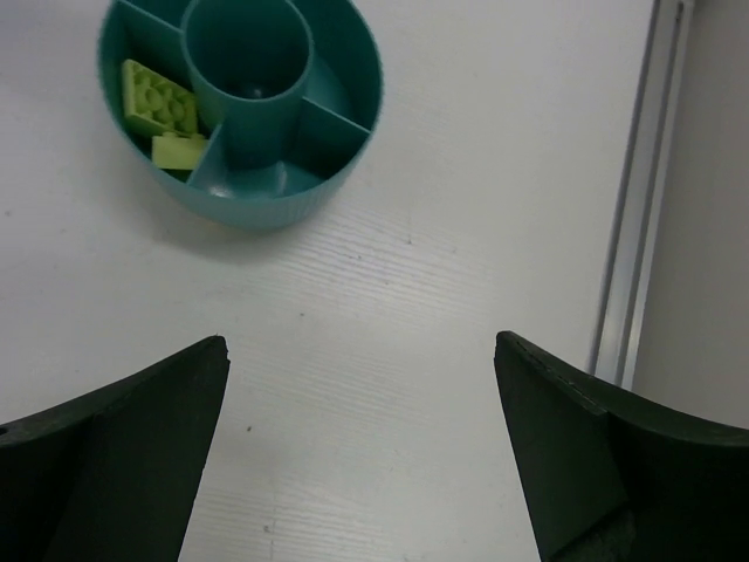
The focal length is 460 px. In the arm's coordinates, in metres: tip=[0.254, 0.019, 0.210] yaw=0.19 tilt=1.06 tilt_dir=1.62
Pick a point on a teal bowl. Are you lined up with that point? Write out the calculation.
Teal bowl: at (282, 75)
Going straight down, the gripper lands at: (304, 354)
Offset right in the image ≈ -0.024 m
Offset up in the image ≈ 0.167 m
Image right, in the arm's axes = (cos(yaw), sin(yaw)) = (cos(0.19), sin(0.19)) = (0.982, 0.189)
Image up, in the arm's axes = (-sin(yaw), cos(yaw)) = (-0.189, 0.982)
Move = offset right × image right + offset up × image up = -0.024 × (0.982, 0.189) + 0.167 × (-0.189, 0.982) = (-0.055, 0.159) m
Target = tip + move = (0.254, 0.019) + (-0.055, 0.159) = (0.199, 0.178) m
Distance to move = √((-0.055)² + 0.159²) = 0.168 m
Lined up (within 0.02 m)? 0.168 ≥ 0.02, so no
